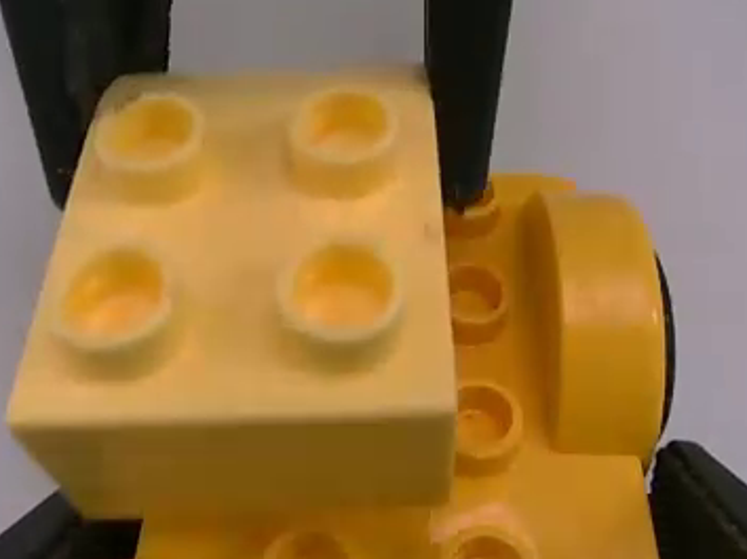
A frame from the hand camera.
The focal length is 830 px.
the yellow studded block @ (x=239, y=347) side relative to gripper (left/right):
left
